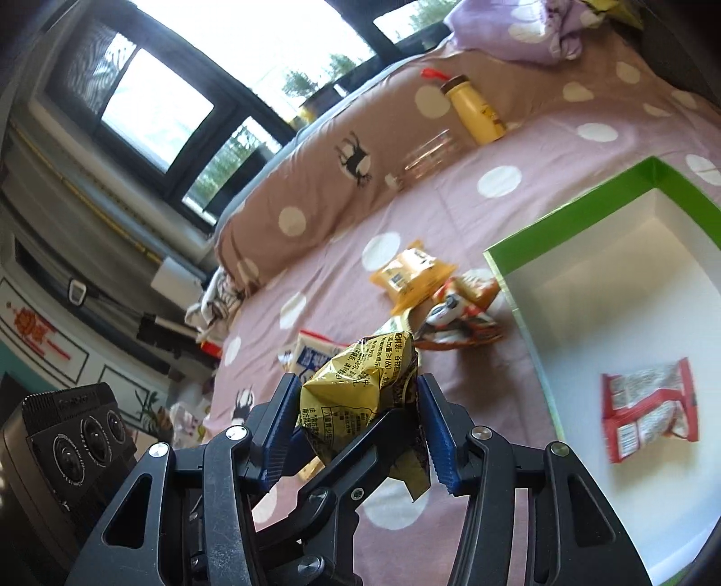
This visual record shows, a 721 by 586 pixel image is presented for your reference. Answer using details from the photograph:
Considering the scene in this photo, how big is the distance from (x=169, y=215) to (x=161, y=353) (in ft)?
2.44

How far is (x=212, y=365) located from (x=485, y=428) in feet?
5.56

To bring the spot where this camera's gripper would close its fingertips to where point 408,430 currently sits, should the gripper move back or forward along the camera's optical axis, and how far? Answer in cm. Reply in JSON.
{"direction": "back", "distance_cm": 3.1}

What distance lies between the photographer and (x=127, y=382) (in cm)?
161.7

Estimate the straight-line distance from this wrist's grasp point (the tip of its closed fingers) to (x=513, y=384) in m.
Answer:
0.13

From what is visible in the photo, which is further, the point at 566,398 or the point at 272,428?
the point at 566,398

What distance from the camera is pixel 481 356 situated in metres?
0.22

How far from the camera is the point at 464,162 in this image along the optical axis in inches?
15.13

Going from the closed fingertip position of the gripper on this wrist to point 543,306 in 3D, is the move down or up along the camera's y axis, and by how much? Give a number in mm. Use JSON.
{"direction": "up", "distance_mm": 38}

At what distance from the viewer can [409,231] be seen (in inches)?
15.04

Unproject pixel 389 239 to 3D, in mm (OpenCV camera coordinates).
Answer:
(46, -103, 404)

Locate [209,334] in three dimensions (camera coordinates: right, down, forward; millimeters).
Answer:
(-422, 75, 704)

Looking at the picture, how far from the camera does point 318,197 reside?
547mm

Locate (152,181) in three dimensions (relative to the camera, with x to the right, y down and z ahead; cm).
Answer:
(-102.0, -62.9, 99.0)

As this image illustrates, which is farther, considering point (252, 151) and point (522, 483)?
point (252, 151)

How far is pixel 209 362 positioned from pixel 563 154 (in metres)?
1.74

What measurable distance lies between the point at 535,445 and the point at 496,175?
336 mm

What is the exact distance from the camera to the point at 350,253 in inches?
17.79

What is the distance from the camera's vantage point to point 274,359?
416 mm

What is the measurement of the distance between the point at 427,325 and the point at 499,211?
0.611 feet

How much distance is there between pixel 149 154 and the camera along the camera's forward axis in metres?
0.91

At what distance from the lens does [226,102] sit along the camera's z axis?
811 mm

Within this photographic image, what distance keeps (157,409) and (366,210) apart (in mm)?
2280

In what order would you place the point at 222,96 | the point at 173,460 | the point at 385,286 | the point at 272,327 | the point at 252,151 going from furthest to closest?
the point at 252,151, the point at 222,96, the point at 272,327, the point at 385,286, the point at 173,460

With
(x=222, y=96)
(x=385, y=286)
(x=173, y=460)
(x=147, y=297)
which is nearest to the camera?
(x=173, y=460)

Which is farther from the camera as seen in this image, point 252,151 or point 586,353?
point 252,151

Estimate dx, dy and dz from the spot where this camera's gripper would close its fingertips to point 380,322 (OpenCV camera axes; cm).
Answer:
(2.5, -2.0, 19.6)
